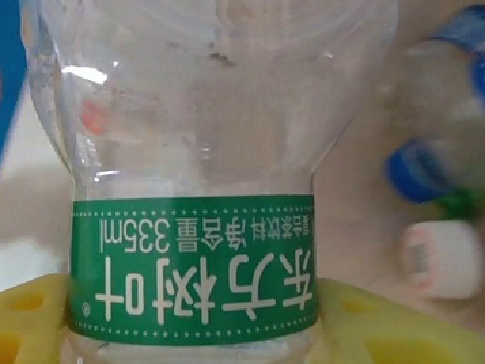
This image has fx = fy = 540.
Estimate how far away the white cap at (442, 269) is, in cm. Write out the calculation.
True span ≈ 3.0 cm
Edges: (442, 222), (442, 298)
Apparent span = 298 − 222 = 76 px
Depth = focal length × true span / apparent span = 540 × 3.0 / 76 = 21.3 cm
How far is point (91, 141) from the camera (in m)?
0.085
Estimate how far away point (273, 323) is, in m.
0.078
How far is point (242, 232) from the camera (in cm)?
7.7
